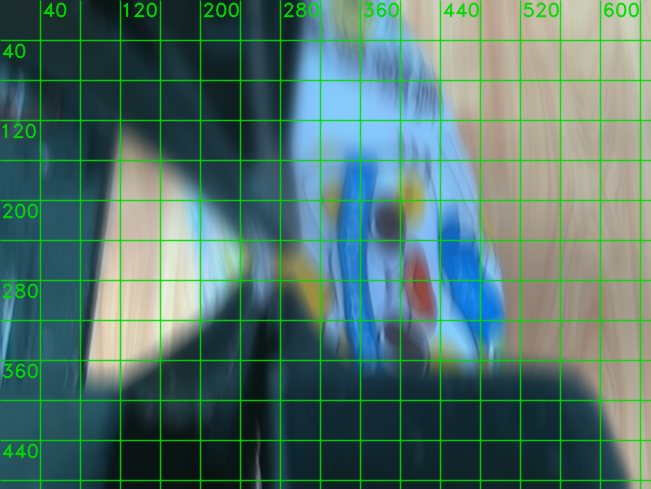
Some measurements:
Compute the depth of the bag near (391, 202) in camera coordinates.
22.1cm.
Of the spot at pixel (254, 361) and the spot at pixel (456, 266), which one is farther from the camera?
The spot at pixel (456, 266).
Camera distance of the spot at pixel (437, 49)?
43.8cm.
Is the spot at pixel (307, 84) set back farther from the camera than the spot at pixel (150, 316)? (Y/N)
N.
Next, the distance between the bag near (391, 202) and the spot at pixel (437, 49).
26.7cm.
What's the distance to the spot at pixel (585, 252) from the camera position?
40.0cm.
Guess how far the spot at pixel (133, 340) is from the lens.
41.0cm.
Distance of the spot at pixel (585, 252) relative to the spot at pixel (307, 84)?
29.5cm.
